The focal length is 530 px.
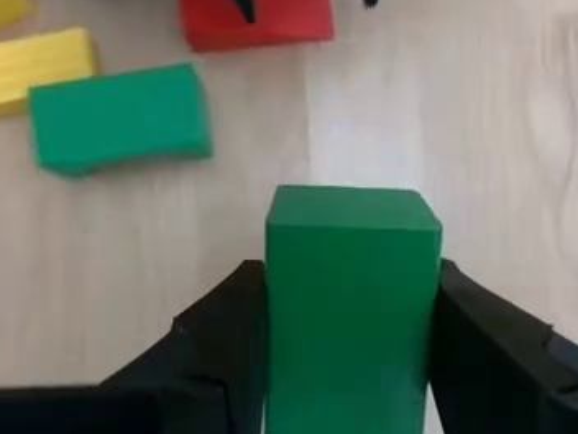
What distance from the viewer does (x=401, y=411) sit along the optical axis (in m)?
0.092

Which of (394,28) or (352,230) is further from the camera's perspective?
(394,28)

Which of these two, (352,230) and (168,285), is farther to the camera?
(168,285)

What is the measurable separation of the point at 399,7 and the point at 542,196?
9.8 cm

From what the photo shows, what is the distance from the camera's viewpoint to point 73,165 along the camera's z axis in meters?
0.187

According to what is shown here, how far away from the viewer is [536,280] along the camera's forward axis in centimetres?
21.2

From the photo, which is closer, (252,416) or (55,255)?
(252,416)

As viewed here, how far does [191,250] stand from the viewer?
21.3 cm

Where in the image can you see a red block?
[261,5]

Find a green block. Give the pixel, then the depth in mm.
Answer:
(119, 117), 187 mm

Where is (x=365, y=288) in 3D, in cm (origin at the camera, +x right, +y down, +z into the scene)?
(1.2, 1.1, 8.7)

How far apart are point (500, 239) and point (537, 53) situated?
0.080 metres

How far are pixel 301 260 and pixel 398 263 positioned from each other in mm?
16

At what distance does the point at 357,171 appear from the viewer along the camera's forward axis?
0.214m

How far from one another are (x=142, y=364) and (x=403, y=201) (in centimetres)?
5.5

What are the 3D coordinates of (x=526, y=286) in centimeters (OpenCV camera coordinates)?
(9.5, 2.8, 21.2)

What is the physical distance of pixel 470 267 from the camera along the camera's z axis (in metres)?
0.212

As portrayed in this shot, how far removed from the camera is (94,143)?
0.611 feet

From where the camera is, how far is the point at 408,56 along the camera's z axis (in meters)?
0.217
